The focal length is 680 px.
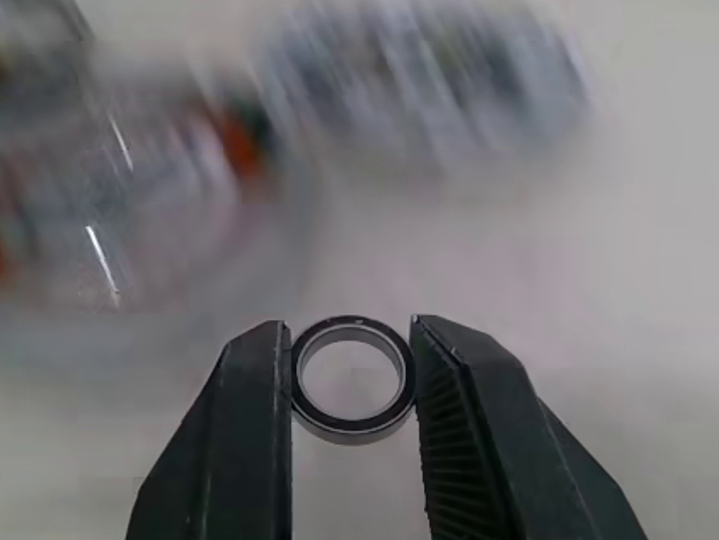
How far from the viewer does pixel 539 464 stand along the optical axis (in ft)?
0.220

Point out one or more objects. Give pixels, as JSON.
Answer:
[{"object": "small ring", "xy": [351, 375]}]

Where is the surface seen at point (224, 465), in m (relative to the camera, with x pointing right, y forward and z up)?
(-0.013, 0.065, -0.019)

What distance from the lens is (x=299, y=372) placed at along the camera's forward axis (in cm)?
10.0

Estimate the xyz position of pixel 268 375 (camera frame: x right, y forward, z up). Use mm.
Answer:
(-11, 78, -12)

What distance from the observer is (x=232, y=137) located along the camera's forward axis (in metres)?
0.182

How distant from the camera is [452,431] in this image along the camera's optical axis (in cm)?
7.7

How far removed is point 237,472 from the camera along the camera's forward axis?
0.065 meters

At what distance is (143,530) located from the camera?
6.1 cm

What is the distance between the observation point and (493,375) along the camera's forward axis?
0.255ft

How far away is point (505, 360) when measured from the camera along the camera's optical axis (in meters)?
0.082
